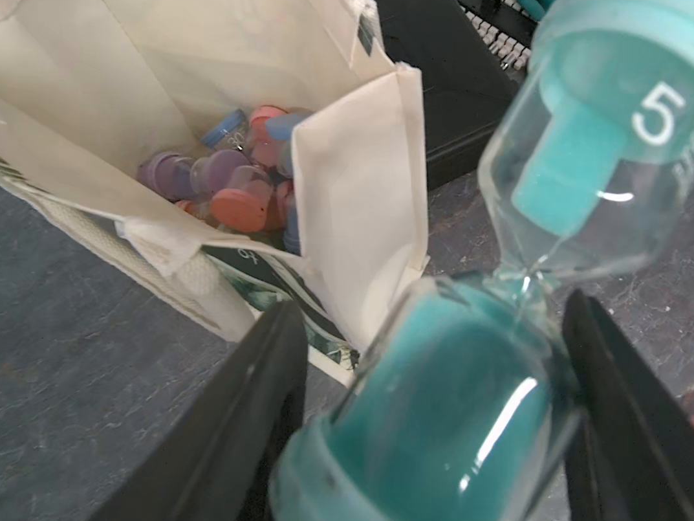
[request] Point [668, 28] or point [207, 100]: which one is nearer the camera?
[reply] Point [668, 28].
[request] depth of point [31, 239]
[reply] 54.6 cm.
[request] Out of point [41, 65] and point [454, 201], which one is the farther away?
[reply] Point [454, 201].
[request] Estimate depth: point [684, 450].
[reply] 5.6 cm.
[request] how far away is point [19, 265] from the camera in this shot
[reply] 52.8 cm.
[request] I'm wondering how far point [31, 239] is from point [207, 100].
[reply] 29.7 cm.
